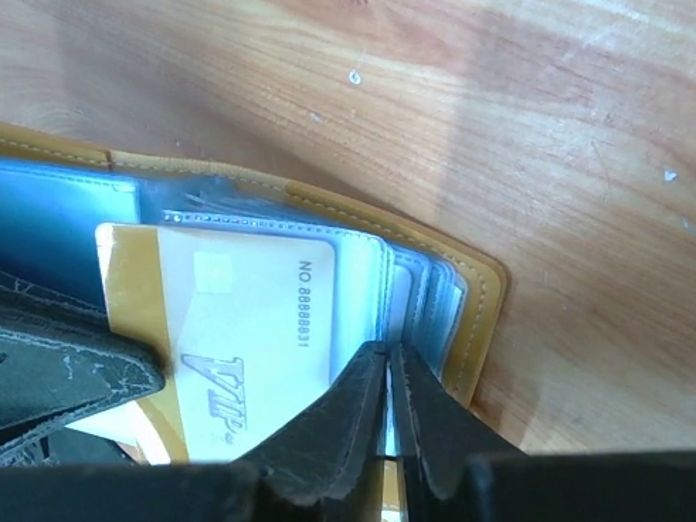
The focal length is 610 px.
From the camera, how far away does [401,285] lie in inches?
5.39

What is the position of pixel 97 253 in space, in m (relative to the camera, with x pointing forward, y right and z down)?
(0.158, -0.062, -0.002)

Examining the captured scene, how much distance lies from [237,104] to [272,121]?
0.01 metres

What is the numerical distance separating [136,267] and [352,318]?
0.167ft

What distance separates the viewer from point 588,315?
118 millimetres

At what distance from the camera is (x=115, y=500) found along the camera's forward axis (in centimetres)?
3.3

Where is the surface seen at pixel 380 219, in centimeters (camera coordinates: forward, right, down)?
(14.2, 0.8, -1.0)

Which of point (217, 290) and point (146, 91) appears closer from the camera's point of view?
point (217, 290)

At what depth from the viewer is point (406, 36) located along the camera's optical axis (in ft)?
0.40

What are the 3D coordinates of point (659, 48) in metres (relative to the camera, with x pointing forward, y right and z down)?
(0.092, 0.049, -0.033)

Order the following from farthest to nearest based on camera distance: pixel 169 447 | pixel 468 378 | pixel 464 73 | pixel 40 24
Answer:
1. pixel 40 24
2. pixel 169 447
3. pixel 468 378
4. pixel 464 73

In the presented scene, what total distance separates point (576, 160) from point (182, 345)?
0.10 metres

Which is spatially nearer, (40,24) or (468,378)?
(468,378)

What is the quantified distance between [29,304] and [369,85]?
3.75 inches

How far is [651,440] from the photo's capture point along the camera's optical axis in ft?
0.39

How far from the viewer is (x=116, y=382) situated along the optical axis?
15.2cm

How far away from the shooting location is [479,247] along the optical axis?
13.0cm

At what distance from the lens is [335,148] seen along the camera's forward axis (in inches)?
5.79

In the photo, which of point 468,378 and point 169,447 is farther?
point 169,447

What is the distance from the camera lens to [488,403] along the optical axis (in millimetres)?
146

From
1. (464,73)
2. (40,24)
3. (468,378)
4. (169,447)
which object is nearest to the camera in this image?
(464,73)

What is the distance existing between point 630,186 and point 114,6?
0.504 ft
